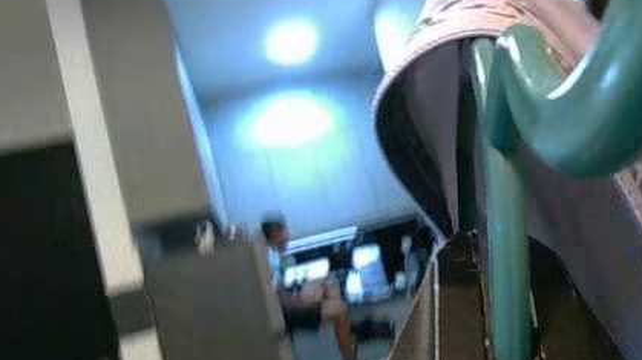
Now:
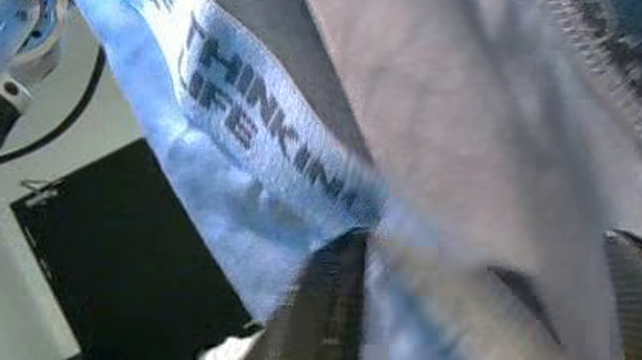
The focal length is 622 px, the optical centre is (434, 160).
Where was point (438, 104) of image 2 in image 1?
out of view
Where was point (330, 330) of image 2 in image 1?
on the gripper
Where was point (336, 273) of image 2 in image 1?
on the gripper
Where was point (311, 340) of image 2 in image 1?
on the gripper
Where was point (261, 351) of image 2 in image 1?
on the gripper
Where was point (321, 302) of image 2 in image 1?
on the gripper
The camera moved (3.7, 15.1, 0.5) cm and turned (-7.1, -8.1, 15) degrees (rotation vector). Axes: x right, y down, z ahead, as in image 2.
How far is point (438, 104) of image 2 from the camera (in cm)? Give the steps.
Same point in image 1: out of view, so can't triangulate
Depth by eye ≈ 12.3 cm
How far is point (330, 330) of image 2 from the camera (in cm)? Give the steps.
Same point in image 1: it moves with the camera, so can't triangulate
Depth by eye ≈ 8.4 cm
